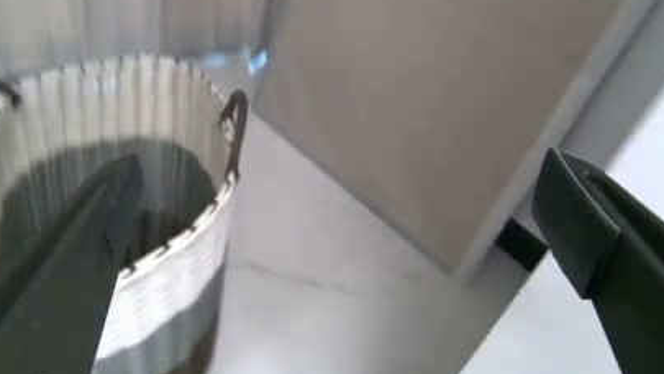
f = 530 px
With the spot at pixel <517, 4> set to zero depth, the spot at pixel <304, 128> sits at 0.5 m.
In the comparison between the spot at pixel <374, 135> and the spot at pixel <609, 276>, the closer to the camera is the spot at pixel <609, 276>.
Of the spot at pixel <151, 45> and the spot at pixel <363, 105>, the lower depth value goes to the spot at pixel <363, 105>.
The distance separating the spot at pixel <374, 135> and the spot at pixel <151, 45> is roughly 0.8 m.
The depth of the spot at pixel <323, 328> is 1.1 m.
The distance separating the spot at pixel <304, 128> and the spot at pixel <517, 4> is roughly 0.7 m.
From the spot at pixel <323, 328> to the spot at pixel <609, 276> it is 1.0 m.
